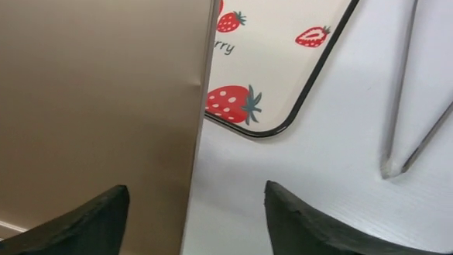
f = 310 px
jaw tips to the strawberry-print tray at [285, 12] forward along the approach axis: 331 millimeters.
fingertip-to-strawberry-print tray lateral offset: Right: 115 millimeters.
